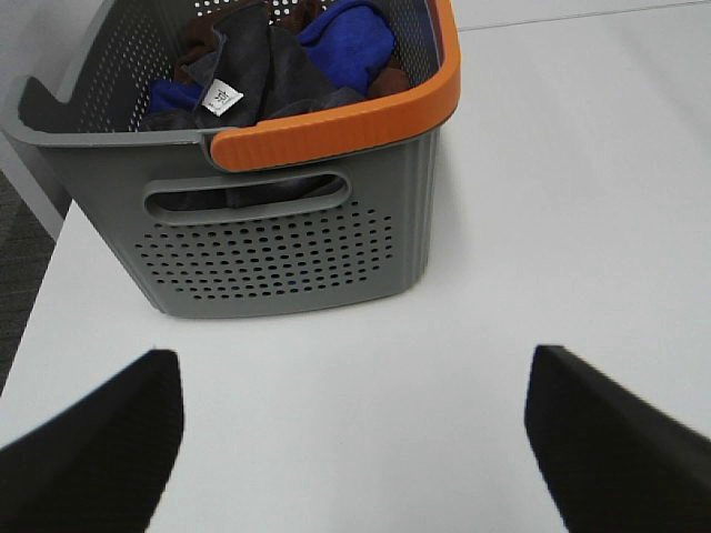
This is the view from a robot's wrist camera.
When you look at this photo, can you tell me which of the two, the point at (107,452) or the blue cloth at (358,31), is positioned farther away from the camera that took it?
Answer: the blue cloth at (358,31)
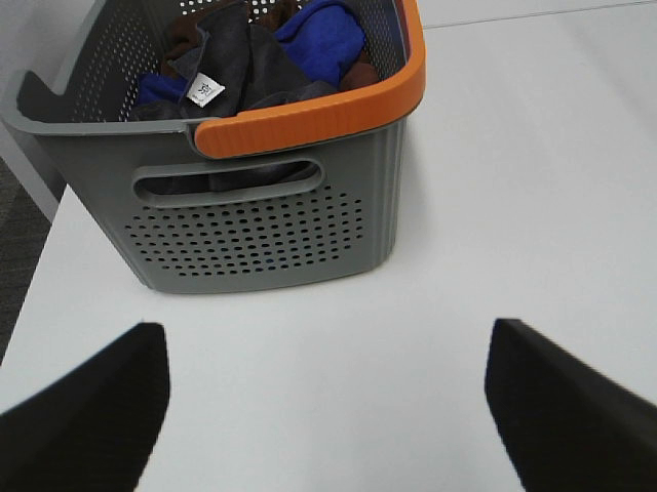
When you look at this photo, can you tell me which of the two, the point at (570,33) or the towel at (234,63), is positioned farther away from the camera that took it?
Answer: the point at (570,33)
